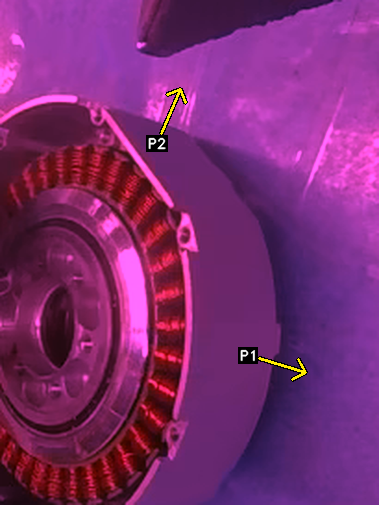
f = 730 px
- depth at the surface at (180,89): 18.3 cm
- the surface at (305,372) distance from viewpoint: 14.9 cm
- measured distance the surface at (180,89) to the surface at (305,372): 7.6 cm
